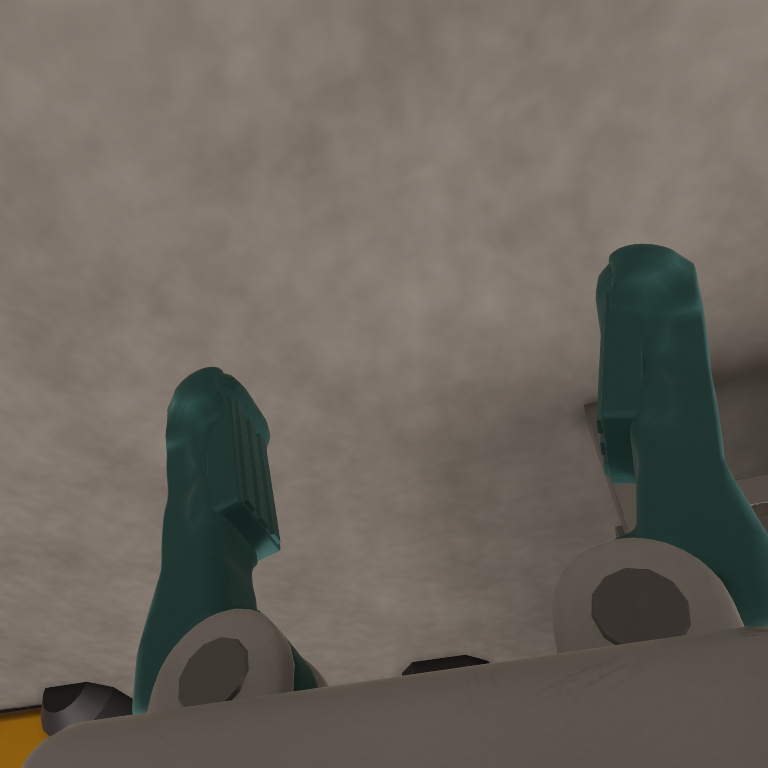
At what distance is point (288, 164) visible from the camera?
808mm

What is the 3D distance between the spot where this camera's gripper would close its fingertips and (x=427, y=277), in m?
0.824

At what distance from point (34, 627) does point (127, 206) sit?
4.930ft

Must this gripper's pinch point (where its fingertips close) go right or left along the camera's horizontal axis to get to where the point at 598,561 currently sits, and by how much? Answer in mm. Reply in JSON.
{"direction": "right", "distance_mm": 18}

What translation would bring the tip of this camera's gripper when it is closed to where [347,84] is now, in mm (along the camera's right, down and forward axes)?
(-53, -372, 616)

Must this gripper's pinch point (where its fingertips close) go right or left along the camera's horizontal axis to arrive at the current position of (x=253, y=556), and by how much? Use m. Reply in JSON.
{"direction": "left", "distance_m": 0.029}

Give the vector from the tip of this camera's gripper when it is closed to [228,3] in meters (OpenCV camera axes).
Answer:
(-0.188, -0.437, 0.559)

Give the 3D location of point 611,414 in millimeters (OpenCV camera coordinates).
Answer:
(32, 4, 82)

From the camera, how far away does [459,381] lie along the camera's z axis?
1.076 metres

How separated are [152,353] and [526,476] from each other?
794mm

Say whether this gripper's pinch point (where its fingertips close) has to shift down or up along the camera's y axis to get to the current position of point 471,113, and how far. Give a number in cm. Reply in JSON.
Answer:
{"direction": "up", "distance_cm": 34.6}

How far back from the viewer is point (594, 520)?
1.365m

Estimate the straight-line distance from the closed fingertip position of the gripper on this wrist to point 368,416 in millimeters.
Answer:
1020

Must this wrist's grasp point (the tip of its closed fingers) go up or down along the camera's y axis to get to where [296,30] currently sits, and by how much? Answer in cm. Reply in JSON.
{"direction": "up", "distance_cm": 41.7}

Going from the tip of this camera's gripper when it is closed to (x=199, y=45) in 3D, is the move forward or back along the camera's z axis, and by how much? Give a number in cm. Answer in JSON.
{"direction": "forward", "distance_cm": 58.8}

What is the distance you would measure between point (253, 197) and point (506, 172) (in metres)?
0.361

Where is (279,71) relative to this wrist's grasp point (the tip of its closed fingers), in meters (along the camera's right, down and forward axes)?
(-0.137, -0.384, 0.607)

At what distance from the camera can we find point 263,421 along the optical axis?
0.420 ft

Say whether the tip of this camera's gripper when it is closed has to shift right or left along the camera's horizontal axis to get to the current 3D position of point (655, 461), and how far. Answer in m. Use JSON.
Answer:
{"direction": "right", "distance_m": 0.028}

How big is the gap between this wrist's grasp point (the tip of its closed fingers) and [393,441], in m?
1.072
